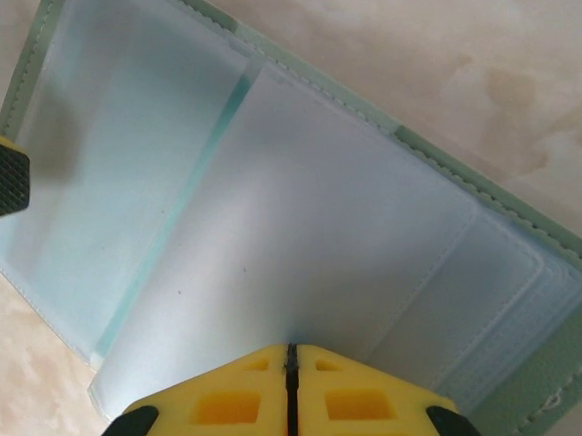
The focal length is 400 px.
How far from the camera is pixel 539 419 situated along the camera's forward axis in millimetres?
81

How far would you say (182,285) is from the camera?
0.324 feet

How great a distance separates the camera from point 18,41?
0.390ft

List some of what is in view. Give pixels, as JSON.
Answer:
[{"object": "clear page", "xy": [302, 242]}]

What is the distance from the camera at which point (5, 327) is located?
0.452 feet

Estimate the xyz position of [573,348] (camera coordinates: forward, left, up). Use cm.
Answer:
(7.7, -5.6, -2.6)

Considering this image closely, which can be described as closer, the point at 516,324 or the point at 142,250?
the point at 516,324

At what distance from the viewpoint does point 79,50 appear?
10.8cm

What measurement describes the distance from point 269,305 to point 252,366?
1.5cm

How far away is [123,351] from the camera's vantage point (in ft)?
0.359

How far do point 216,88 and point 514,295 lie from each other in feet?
0.251

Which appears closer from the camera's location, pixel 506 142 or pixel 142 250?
pixel 506 142

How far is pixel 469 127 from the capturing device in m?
0.080

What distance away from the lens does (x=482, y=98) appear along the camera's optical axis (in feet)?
0.258

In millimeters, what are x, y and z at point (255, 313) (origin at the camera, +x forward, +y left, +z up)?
(92, 8, -22)

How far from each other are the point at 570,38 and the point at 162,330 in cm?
11.0
